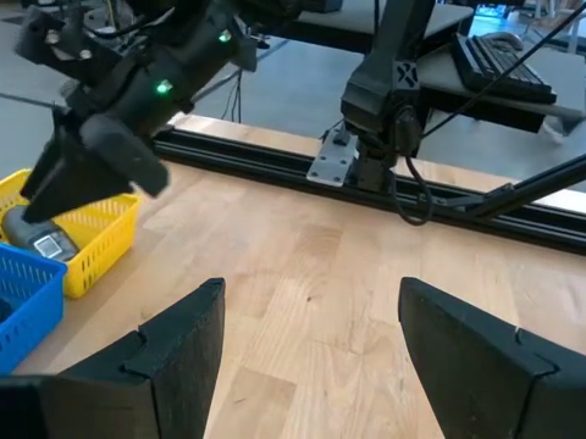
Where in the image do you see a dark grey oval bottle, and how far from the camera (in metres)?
(34, 234), 0.356 metres

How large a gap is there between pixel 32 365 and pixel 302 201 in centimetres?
34.4

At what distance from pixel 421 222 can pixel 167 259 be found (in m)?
0.304

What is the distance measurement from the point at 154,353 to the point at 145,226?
0.416m

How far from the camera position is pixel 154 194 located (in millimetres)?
242

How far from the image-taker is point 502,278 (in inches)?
17.25

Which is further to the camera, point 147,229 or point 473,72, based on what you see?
point 473,72

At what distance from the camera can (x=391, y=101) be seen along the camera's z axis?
17.65 inches

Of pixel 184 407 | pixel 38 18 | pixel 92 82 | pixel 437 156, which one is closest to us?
pixel 184 407

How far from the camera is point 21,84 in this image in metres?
3.078

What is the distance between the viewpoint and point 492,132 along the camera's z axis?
2832mm

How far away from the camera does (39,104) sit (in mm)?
2828

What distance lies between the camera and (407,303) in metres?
0.102

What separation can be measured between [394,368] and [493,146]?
2666mm

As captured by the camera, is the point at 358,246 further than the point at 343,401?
Yes

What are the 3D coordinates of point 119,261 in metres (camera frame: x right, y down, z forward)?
(-0.181, 0.044, 0.401)

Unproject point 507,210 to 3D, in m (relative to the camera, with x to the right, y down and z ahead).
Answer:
(0.258, -0.011, 0.488)

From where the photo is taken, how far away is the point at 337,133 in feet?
2.109
